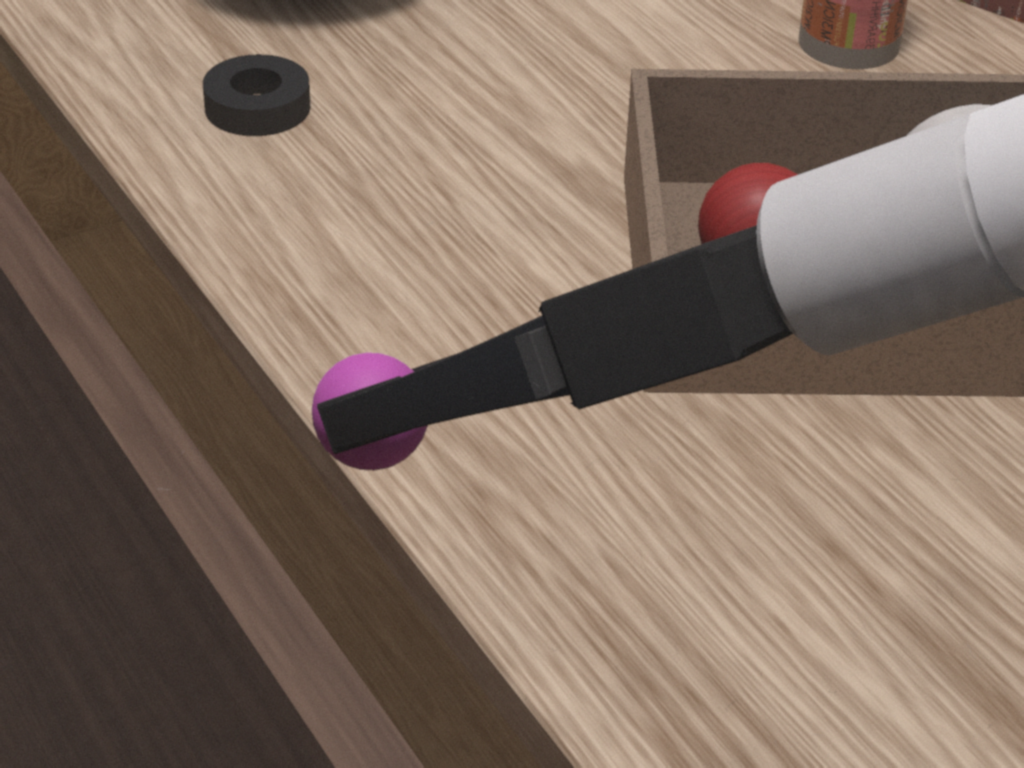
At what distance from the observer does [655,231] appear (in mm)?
1048

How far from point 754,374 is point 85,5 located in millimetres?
568

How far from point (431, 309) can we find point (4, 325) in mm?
422

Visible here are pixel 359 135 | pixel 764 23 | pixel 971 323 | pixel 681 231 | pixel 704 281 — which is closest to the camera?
pixel 704 281

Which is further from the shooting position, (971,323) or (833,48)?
(833,48)

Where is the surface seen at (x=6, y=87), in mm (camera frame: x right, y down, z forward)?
(-543, -318, 2198)

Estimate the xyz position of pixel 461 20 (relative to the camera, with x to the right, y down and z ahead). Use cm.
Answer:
(-3.4, -24.2, 136.1)

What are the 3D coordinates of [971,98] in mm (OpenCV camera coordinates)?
(264, -164, 1178)

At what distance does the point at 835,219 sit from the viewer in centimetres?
56.6

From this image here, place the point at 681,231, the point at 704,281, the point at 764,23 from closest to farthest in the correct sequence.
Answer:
the point at 704,281 < the point at 681,231 < the point at 764,23

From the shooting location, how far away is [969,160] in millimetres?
545

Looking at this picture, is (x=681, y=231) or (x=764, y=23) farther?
(x=764, y=23)

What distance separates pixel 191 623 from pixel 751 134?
65.9cm

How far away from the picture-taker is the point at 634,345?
1.887ft

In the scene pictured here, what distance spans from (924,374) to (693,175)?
218 mm

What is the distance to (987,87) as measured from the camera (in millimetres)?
1173

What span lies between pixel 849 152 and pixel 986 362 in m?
0.197

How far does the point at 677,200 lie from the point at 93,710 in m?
0.531

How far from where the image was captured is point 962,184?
546 mm

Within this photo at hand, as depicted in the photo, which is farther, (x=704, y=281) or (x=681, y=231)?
(x=681, y=231)

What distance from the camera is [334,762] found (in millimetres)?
530

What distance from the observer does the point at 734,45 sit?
134.4cm

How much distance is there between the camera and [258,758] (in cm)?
59.6
